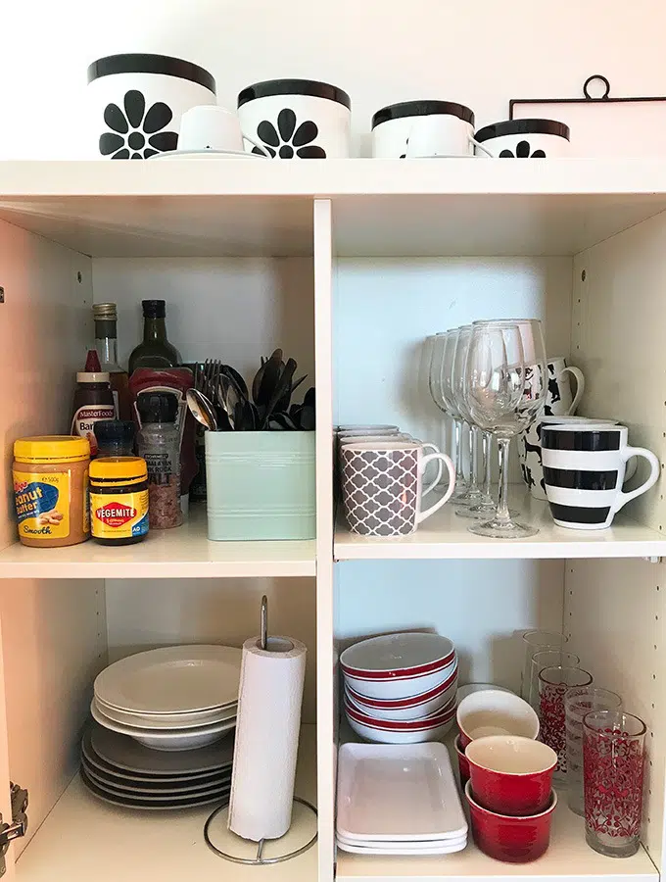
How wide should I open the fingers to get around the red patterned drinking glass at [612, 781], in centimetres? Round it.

6 centimetres

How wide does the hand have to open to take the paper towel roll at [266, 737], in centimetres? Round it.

6 centimetres

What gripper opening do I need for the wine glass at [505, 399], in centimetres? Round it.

8 centimetres

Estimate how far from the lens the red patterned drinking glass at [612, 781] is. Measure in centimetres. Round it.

112 centimetres

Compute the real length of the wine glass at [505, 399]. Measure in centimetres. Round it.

22 centimetres

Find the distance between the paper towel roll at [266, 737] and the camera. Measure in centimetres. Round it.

116 centimetres

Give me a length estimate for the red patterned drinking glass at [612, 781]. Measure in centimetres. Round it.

14 centimetres

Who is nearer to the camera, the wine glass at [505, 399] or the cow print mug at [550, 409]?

the wine glass

